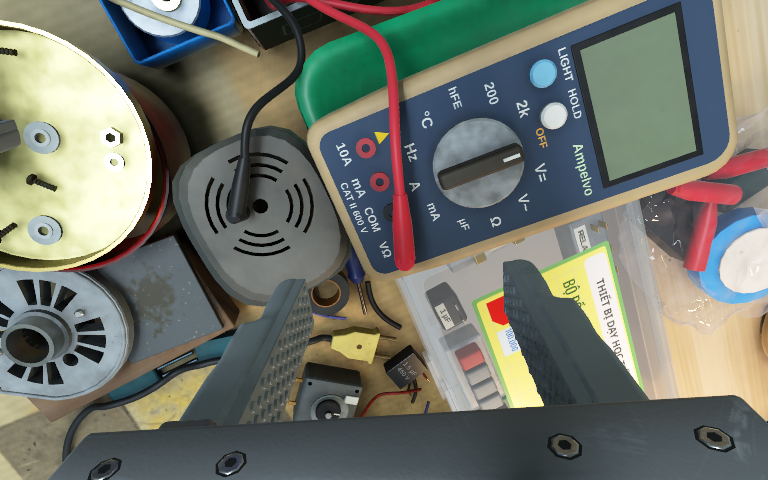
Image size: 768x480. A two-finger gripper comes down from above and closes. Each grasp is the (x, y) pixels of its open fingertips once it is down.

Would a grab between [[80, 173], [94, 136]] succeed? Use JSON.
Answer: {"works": false, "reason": "misses"}

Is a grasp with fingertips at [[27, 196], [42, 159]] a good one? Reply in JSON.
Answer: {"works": true}

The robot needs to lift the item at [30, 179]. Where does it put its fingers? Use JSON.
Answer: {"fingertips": [[39, 203], [54, 163]]}

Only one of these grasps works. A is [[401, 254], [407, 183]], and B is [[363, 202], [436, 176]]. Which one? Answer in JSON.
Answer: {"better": "B", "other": "finger_hits_object"}

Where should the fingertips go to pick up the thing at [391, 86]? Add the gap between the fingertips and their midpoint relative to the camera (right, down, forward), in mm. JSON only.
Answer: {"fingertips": [[369, 168], [432, 165]], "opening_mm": 28, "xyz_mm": [7, -32, 194]}

